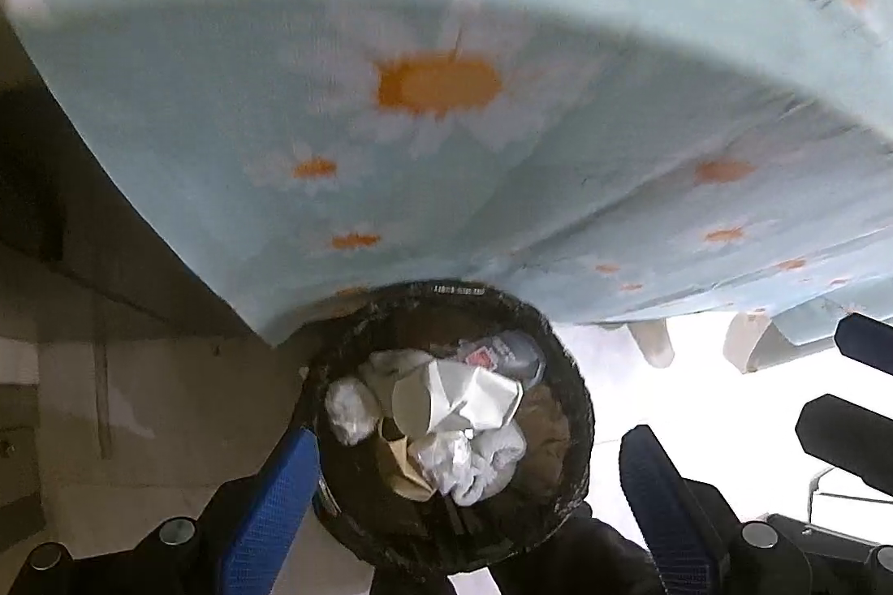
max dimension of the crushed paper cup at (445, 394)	10 cm
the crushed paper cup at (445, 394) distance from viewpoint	37 cm
